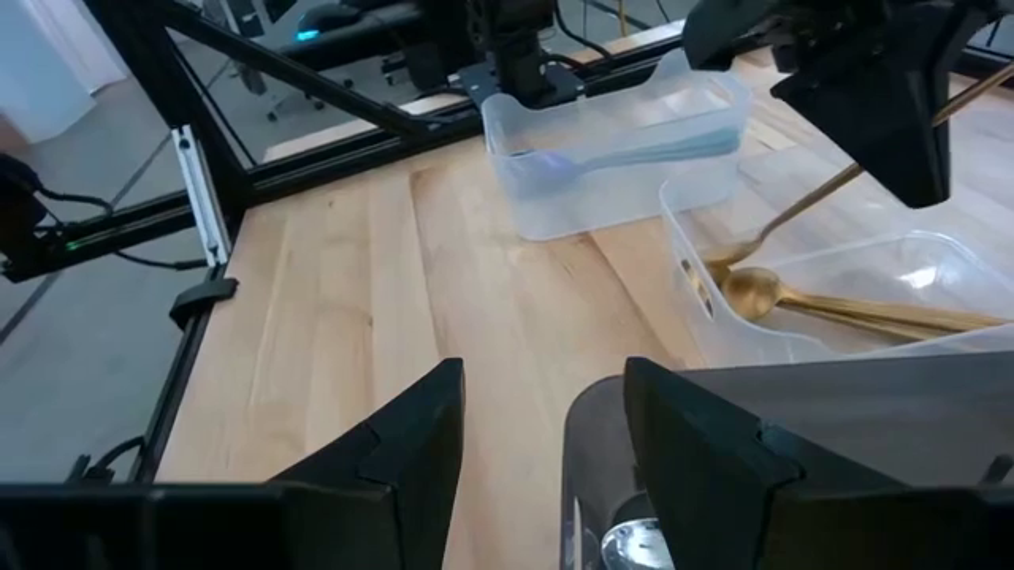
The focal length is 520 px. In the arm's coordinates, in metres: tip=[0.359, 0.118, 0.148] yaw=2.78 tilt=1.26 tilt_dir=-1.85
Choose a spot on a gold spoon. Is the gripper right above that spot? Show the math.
Gold spoon: at (754, 292)
Where the gripper would land: below the picture
Error right in the picture: about 0.109 m
Error up in the picture: about 0.163 m
Picture right, in the arm's axes = (cos(yaw), sin(yaw)) = (cos(2.78), sin(2.78)) = (-0.935, 0.354)
Picture up, in the arm's axes = (-sin(yaw), cos(yaw)) = (-0.354, -0.935)
Move = error right * picture right + error up * picture up = 0.109 * (-0.935, 0.354) + 0.163 * (-0.354, -0.935) = (-0.160, -0.114) m
New position = tip + move = (0.359, 0.118) + (-0.160, -0.114) = (0.199, 0.004) m
Distance to move = sqrt((-0.160)^2 + (-0.114)^2) = 0.196 m
Lined up (within 0.02 m)? 0.196 >= 0.02, so no
